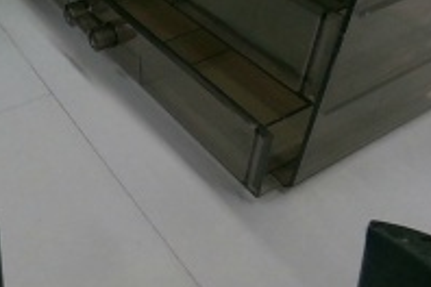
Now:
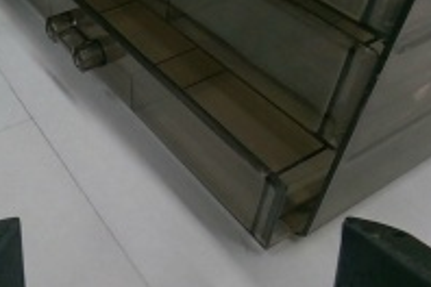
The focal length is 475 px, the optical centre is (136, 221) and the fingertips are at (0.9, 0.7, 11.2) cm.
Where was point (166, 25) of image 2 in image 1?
[173, 8]
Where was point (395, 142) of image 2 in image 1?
[367, 101]
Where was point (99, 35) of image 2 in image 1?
[111, 19]
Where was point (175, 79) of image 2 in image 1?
[179, 53]
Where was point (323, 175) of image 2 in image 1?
[303, 129]
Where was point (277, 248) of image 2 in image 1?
[267, 198]
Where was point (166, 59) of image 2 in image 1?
[173, 38]
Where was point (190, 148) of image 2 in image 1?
[192, 115]
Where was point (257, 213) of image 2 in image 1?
[249, 164]
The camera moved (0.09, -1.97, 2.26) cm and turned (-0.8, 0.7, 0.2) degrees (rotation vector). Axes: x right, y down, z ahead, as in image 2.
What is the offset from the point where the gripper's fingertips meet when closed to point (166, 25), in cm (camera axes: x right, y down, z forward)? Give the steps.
Same point in image 1: (173, 8)
Lens distortion: small
With the camera's turn undone = (173, 8) rotated by (0.8, -0.7, -0.2) degrees = (167, 0)
Disparity in y = 0 - 25 = -25 px
Pixels from centre = 0 - 221 = -221 px
Depth = (focal length · move down - pixels from centre · move ahead) / disparity = (475 · (-1.97) - (-221) · 2.26) / (-25) = (-935.75 - (-499.46)) / (-25) = -436.29 / (-25) = 17.5 cm
Right of the camera = (x - centre x) · depth / focal length = (166 - 136) · 17.5 / 475 = 1.1 cm
Down from the camera = (y - centre y) · depth / focal length = (25 - 221) · 17.5 / 475 = -7.2 cm
Offset = (right, down, depth) - fingertips = (1.1, -7.2, 17.5) - (0.9, 0.7, 11.2) = (0.2, -7.9, 6.3) cm
Between the fingers? no
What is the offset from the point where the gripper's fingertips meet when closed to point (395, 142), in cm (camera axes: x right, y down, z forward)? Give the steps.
Same point in image 1: (367, 101)
Lens distortion: small
With the camera's turn undone = (367, 101) rotated by (0.8, -0.7, -0.2) degrees = (360, 94)
Disparity in y = 94 - 142 = -48 px
Pixels from centre = 94 - 221 = -127 px
Depth = (focal length · move down - pixels from centre · move ahead) / disparity = (475 · (-1.97) - (-127) · 2.26) / (-48) = (-935.75 - (-287.02)) / (-48) = -648.73 / (-48) = 13.5 cm
Right of the camera = (x - centre x) · depth / focal length = (395 - 136) · 13.5 / 475 = 7.4 cm
Down from the camera = (y - centre y) · depth / focal length = (142 - 221) · 13.5 / 475 = -2.2 cm
Offset = (right, down, depth) - fingertips = (7.4, -2.2, 13.5) - (0.9, 0.7, 11.2) = (6.5, -2.9, 2.3) cm
Between the fingers? no
